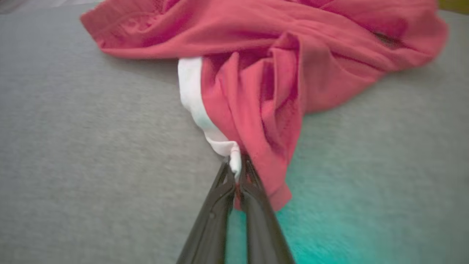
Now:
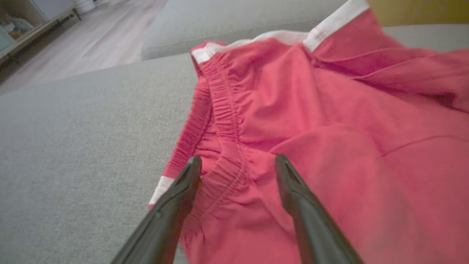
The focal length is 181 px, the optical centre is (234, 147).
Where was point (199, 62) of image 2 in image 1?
out of view
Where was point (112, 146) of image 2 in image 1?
[86, 66]
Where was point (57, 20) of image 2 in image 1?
out of view
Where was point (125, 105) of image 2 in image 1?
hidden
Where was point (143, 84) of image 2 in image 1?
hidden
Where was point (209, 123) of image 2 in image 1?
hidden
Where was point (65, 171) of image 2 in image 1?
[32, 86]
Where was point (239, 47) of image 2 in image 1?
out of view
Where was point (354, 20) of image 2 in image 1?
out of view
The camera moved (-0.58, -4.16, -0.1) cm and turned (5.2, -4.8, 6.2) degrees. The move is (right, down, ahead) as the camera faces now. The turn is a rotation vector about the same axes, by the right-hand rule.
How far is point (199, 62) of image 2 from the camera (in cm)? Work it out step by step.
Match in image 1: out of view, so can't triangulate
Depth ≈ 16.6 cm
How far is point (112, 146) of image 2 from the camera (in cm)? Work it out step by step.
Match in image 1: (86, 66)
Lens distortion: too large to triangulate
Depth ≈ 16.9 cm
